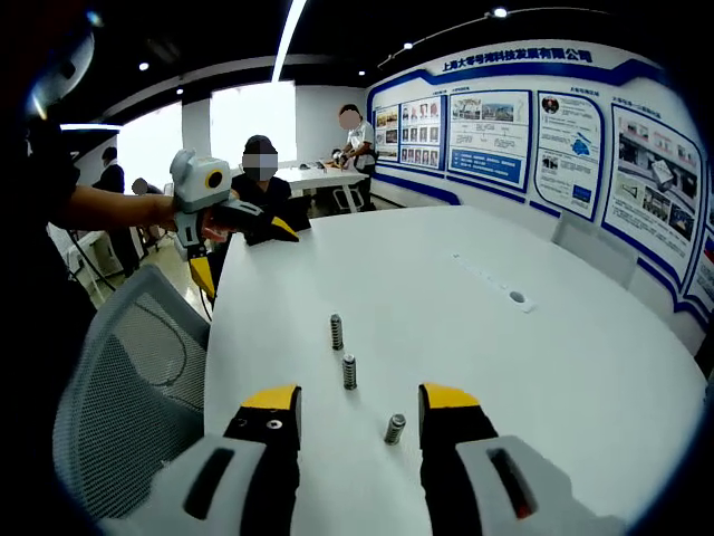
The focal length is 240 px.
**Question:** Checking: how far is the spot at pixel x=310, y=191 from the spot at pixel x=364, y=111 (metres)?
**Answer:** 2.77 metres

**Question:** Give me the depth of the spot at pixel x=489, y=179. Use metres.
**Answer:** 2.12 metres

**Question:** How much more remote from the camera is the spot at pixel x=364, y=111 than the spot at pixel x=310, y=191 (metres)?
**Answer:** 1.19 metres

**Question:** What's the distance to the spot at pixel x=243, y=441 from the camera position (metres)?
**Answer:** 0.06 metres

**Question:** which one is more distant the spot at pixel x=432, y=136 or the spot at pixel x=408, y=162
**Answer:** the spot at pixel x=408, y=162

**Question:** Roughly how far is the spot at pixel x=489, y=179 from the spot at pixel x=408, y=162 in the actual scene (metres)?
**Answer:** 1.60 metres

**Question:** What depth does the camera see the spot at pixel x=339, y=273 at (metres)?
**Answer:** 0.52 metres

